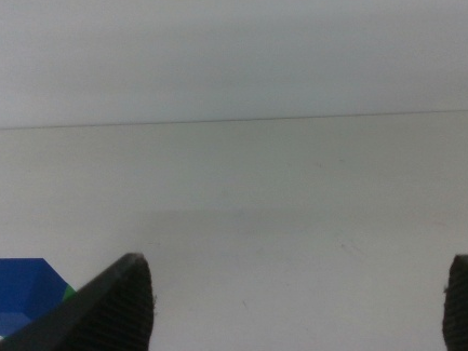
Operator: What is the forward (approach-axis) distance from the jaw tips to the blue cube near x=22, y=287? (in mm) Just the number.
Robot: 257
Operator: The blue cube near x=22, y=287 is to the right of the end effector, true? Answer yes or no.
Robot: No.
